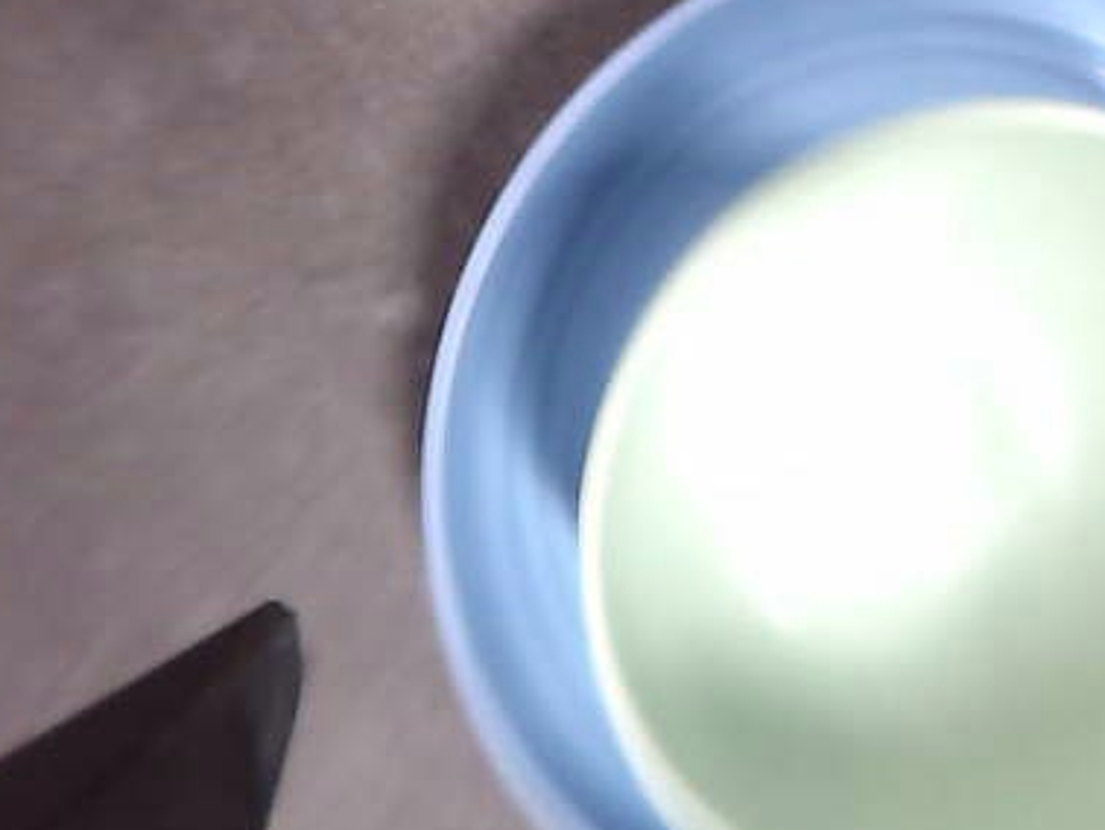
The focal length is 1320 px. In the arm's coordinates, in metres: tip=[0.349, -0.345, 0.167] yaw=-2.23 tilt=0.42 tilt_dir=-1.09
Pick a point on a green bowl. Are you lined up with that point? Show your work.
Green bowl: pixel (1001, 372)
Spot straight below the gripper: (635, 511)
Error right in the picture ≈ 0.076 m
Error up in the picture ≈ 0.021 m
Picture right, in the arm's axes = (cos(yaw), sin(yaw)) = (cos(-2.23), sin(-2.23)) = (-0.612, -0.790)
Picture up, in the arm's axes = (-sin(yaw), cos(yaw)) = (0.790, -0.612)
Move = error right × picture right + error up × picture up = 0.076 × (-0.612, -0.790) + 0.021 × (0.790, -0.612) = (-0.030, -0.073) m
Target = tip + move = (0.349, -0.345) + (-0.030, -0.073) = (0.319, -0.418) m
Length of the move = √((-0.030)² + (-0.073)²) = 0.079 m
Lined up (within 0.02 m)? 0.079 ≥ 0.02, so no
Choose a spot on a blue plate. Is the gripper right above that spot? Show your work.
Blue plate: pixel (872, 21)
Spot straight below the gripper: (635, 511)
Error right in the picture ≈ 0.049 m
Error up in the picture ≈ 0.089 m
Picture right, in the arm's axes = (cos(yaw), sin(yaw)) = (cos(-2.23), sin(-2.23)) = (-0.612, -0.790)
Picture up, in the arm's axes = (-sin(yaw), cos(yaw)) = (0.790, -0.612)
Move = error right × picture right + error up × picture up = 0.049 × (-0.612, -0.790) + 0.089 × (0.790, -0.612) = (0.040, -0.093) m
Target = tip + move = (0.349, -0.345) + (0.040, -0.093) = (0.389, -0.438) m
Length of the move = √(0.040² + (-0.093)²) = 0.101 m
Lined up (within 0.02 m)? 0.101 ≥ 0.02, so no
